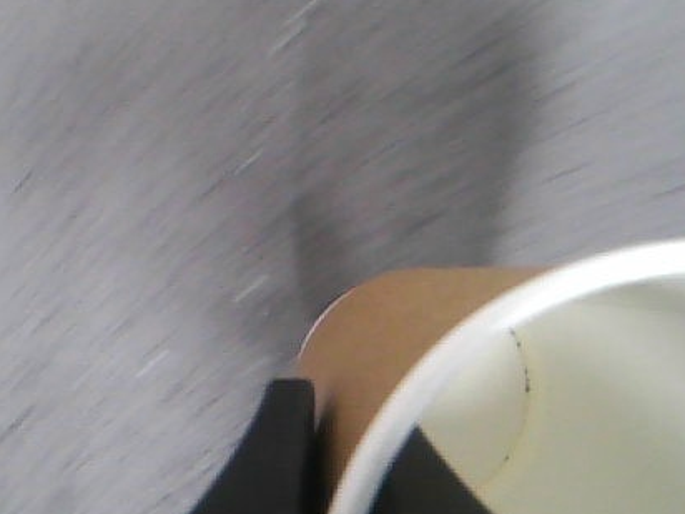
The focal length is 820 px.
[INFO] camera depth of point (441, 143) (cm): 25.6
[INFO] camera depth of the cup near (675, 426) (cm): 14.7
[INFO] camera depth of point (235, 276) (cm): 25.1
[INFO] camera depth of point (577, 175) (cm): 25.7
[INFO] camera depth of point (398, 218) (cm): 25.5
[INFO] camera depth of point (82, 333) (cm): 24.7
